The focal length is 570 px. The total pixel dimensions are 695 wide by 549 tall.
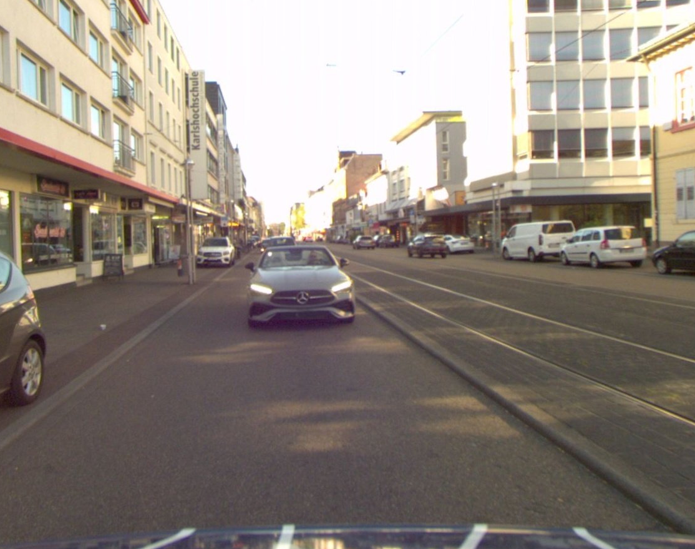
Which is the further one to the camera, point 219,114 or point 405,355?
point 219,114

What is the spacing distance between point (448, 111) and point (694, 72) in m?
39.8

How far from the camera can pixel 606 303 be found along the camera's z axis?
12428mm

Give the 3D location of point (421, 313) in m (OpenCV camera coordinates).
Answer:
(1.39, 0.76, 11.62)

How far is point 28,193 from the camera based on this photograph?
14.1m

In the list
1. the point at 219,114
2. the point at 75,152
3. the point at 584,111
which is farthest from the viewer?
the point at 219,114

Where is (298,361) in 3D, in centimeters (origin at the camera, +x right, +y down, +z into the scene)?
(-71, 115, 767)

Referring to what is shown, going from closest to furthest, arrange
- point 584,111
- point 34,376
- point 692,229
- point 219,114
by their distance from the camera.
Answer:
1. point 34,376
2. point 692,229
3. point 584,111
4. point 219,114

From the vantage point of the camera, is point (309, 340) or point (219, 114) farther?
point (219, 114)

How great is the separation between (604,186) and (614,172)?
1074mm

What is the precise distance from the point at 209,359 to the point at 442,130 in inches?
2111

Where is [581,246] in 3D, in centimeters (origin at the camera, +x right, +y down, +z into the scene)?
(934, -123, 2422)

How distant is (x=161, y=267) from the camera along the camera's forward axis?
1152 inches

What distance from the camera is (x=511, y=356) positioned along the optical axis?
759 cm

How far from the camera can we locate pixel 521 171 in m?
39.7

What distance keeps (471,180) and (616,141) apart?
1068cm

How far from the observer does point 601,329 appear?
931 centimetres

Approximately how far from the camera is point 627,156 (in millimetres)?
38847

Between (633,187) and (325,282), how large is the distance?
35.3 m

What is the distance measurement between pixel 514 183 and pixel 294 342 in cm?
3094

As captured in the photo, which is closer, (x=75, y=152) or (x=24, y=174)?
(x=24, y=174)

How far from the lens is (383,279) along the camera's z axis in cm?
1919

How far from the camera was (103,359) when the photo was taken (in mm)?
7827
